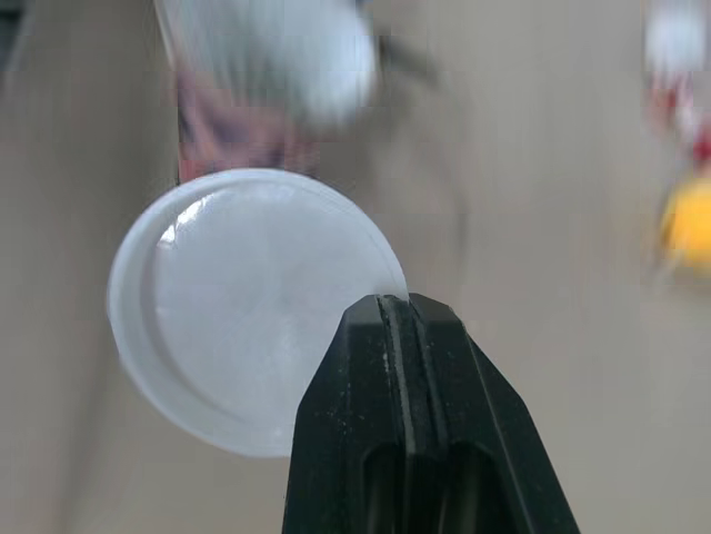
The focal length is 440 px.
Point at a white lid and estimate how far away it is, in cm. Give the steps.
Location: (238, 273)
Edges: (159, 408), (326, 187)
Apparent size = sqrt((326 - 159)^2 + (408 - 187)^2) = 277 px
True size: about 6.8 cm
Depth = focal length * true size / apparent size = 440 * 6.8 / 277 = 10.8 cm
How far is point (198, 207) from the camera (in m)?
0.10
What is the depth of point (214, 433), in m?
0.11
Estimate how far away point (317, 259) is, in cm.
10.9
